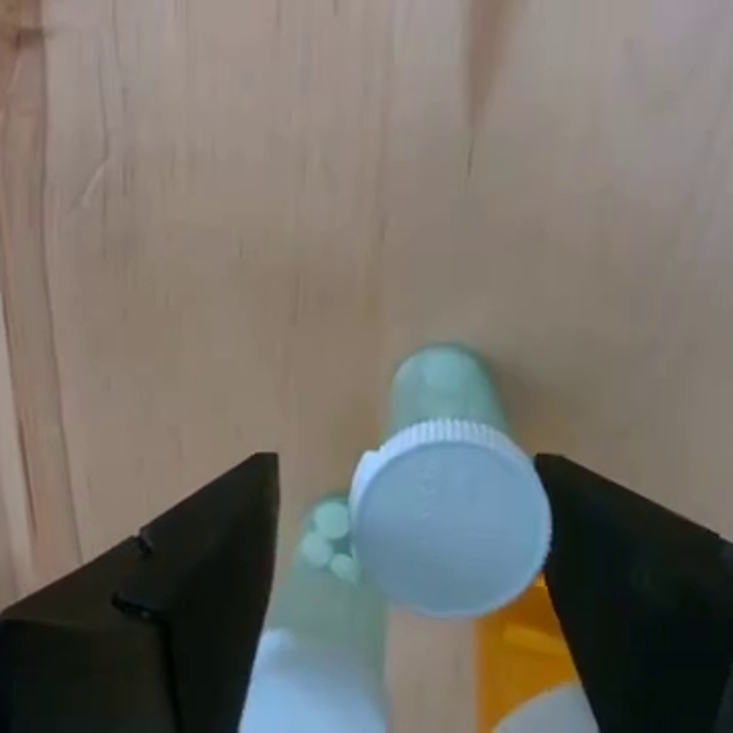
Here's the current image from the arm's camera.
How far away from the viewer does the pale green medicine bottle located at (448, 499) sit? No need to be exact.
8 centimetres
